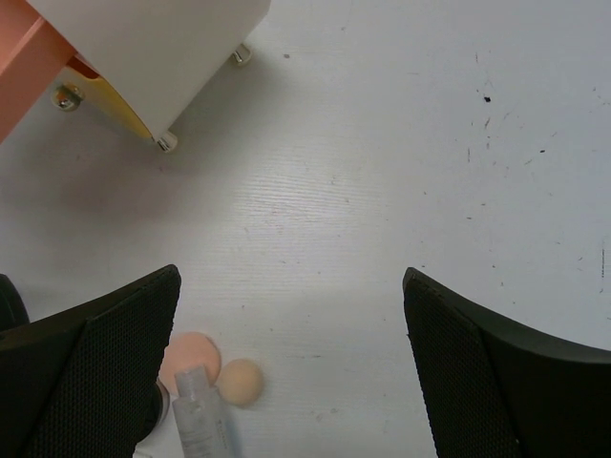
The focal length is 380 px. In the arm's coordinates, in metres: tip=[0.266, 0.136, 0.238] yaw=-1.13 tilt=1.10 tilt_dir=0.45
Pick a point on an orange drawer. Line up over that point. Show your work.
Orange drawer: at (34, 52)
Spot straight below the gripper: (303, 299)
Error right in the picture ≈ -0.144 m
Error up in the picture ≈ 0.123 m
Picture right, in the arm's axes = (cos(yaw), sin(yaw)) = (cos(-1.13), sin(-1.13)) = (0.427, -0.904)
Picture up, in the arm's axes = (-sin(yaw), cos(yaw)) = (0.904, 0.427)
Move = error right * picture right + error up * picture up = -0.144 * (0.427, -0.904) + 0.123 * (0.904, 0.427) = (0.050, 0.183) m
Target = tip + move = (0.266, 0.136) + (0.050, 0.183) = (0.316, 0.319) m
Length of the move = sqrt(0.050^2 + 0.183^2) = 0.190 m
Lined up already (within 0.02 m)? 0.190 >= 0.02, so no
